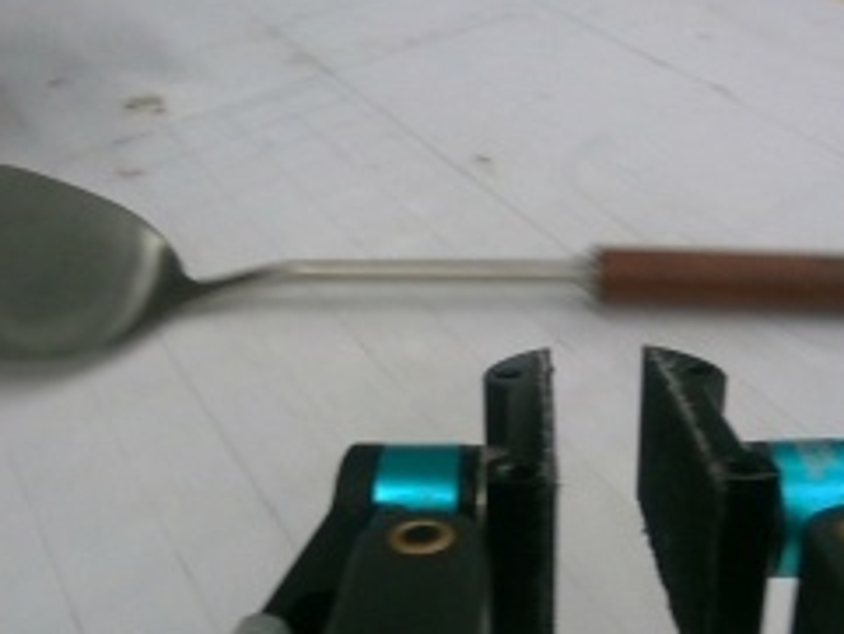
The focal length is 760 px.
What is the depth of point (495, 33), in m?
0.383
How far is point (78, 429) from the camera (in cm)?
20.7
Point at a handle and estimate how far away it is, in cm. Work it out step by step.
Pixel: (646, 274)
Endpoints: (795, 311), (797, 255)
Size in pixels = sqrt((797 - 795)^2 + (311 - 255)^2) = 56 px
Real size ≈ 1.7 cm
Distance = focal length * real size / size in pixels = 760 * 1.7 / 56 = 23.1 cm
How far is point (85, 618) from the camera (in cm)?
16.9
